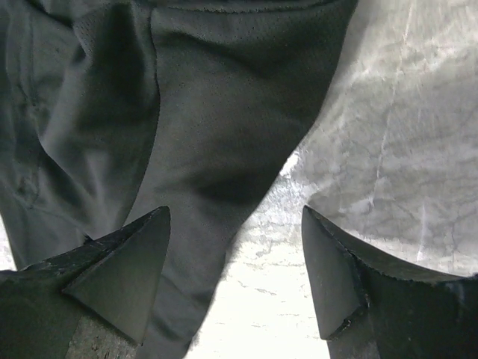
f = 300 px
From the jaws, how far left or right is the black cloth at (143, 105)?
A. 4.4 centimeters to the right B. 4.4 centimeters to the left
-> B
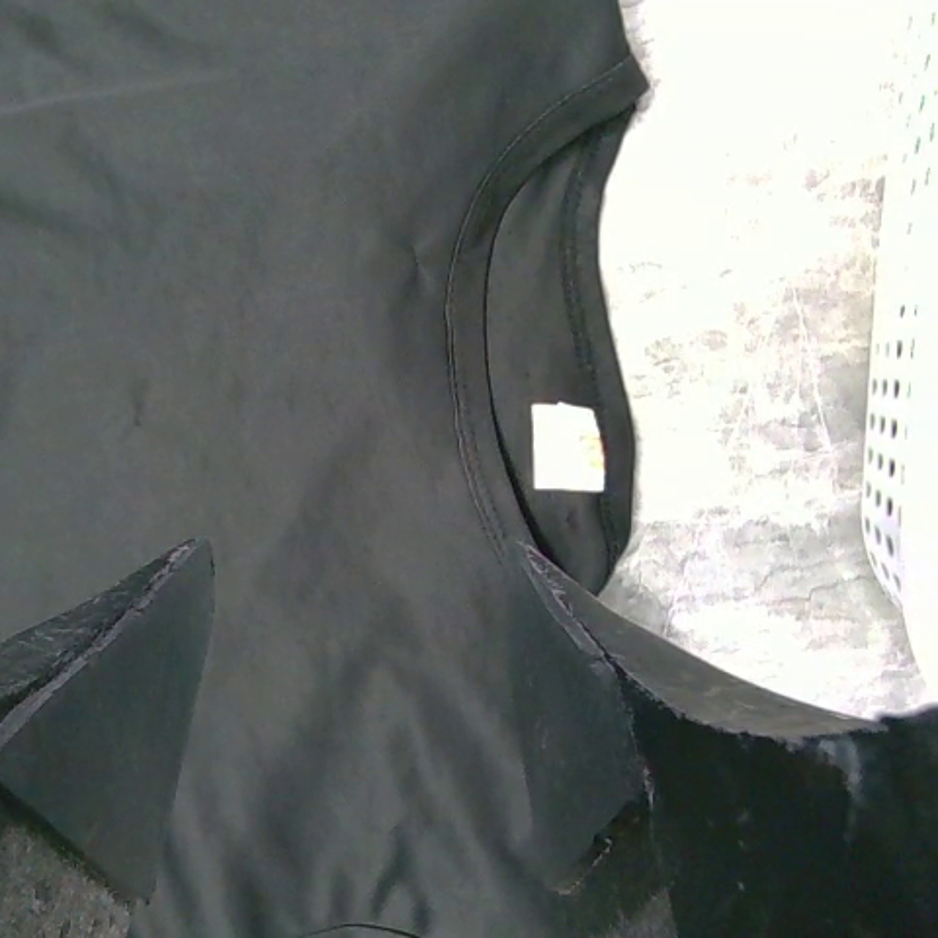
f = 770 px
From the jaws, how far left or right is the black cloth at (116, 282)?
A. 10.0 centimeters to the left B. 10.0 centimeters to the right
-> A
